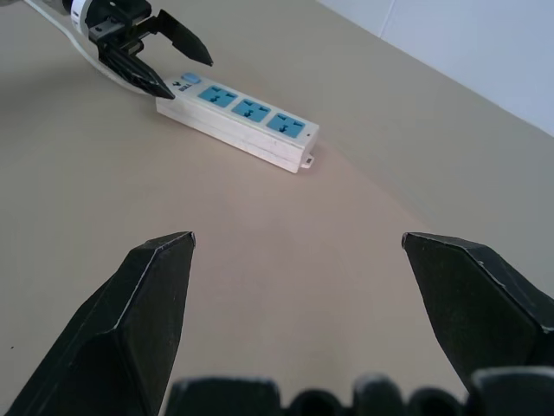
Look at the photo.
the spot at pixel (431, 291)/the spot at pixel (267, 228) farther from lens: the spot at pixel (267, 228)
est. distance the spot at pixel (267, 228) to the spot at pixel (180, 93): 182 mm
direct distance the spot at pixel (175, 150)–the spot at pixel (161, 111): 64 mm
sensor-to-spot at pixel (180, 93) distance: 371 mm
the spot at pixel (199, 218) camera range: 302 mm
